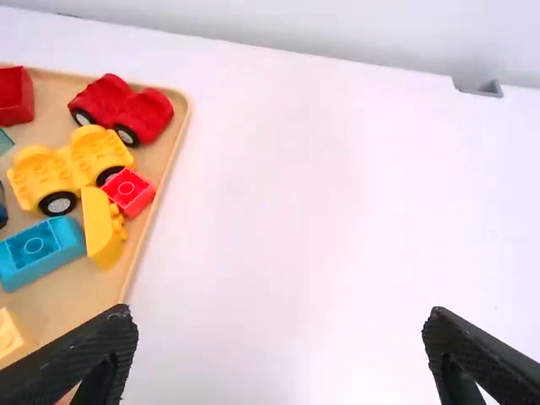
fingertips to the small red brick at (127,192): 0.239 m
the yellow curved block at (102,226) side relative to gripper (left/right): left
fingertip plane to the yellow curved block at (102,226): 0.149 m
